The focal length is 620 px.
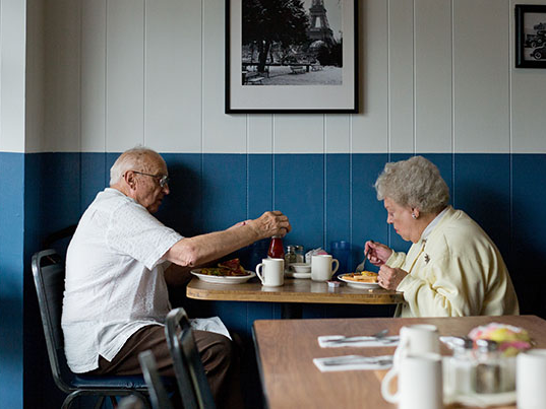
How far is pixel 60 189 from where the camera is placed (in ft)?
10.3

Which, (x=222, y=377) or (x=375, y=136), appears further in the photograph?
(x=375, y=136)

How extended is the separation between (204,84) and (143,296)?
44.9 inches

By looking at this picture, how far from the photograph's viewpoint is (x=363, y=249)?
3.17m

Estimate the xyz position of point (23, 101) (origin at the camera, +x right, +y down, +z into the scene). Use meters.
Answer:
(-1.12, -0.46, 2.81)

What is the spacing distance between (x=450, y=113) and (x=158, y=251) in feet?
5.55

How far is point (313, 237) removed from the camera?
10.4 feet

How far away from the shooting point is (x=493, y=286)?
2.37m

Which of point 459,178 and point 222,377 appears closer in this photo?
point 222,377

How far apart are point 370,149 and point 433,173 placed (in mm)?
582

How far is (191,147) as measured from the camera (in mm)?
3154

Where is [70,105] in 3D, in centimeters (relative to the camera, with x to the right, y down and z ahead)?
(-101, -50, 313)

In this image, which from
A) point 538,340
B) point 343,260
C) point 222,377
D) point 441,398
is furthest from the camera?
point 343,260

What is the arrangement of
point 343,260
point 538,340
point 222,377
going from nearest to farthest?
point 538,340 → point 222,377 → point 343,260

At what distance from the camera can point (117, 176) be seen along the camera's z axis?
9.22 ft

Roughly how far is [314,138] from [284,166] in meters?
0.21

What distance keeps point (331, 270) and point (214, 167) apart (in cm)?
79

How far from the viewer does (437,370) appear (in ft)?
3.81

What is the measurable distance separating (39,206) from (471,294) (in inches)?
80.4

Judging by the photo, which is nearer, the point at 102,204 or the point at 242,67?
the point at 102,204

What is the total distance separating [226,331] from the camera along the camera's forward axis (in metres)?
2.76

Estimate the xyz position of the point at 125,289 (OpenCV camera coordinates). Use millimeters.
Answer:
(-608, 352, 2584)

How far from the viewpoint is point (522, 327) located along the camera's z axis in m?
1.89
